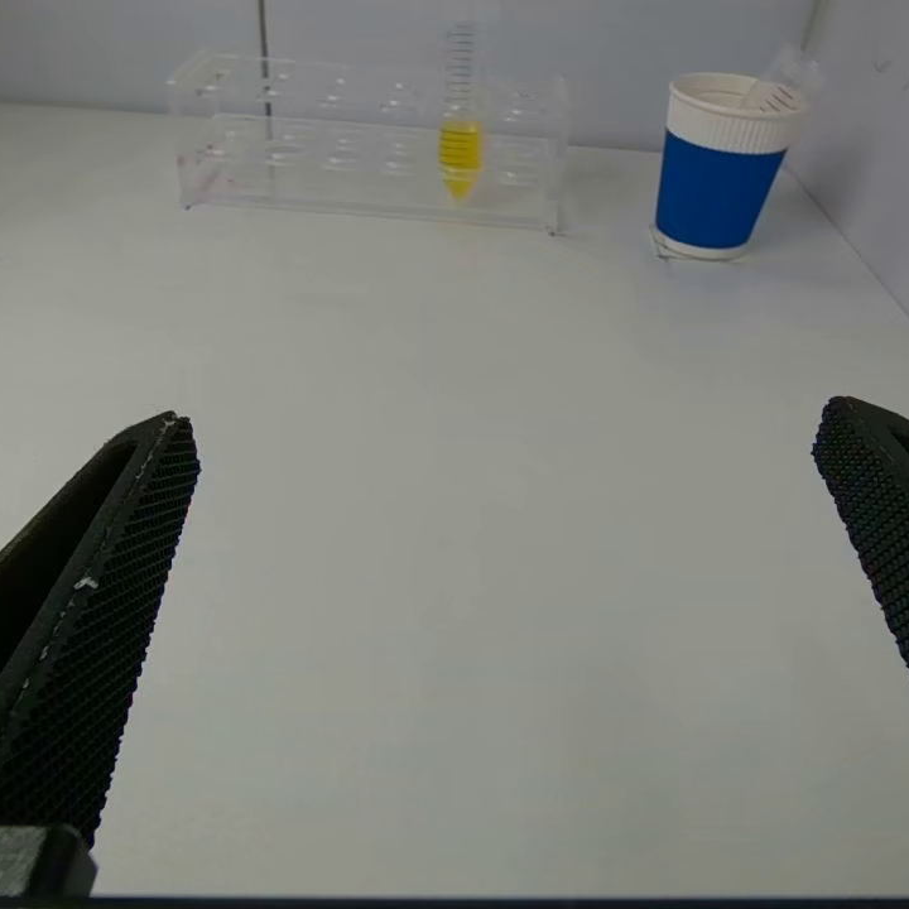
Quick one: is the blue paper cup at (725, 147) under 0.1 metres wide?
Yep.
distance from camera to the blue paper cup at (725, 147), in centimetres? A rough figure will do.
Approx. 45 centimetres.
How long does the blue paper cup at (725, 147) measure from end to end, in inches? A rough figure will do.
Approx. 4 inches.
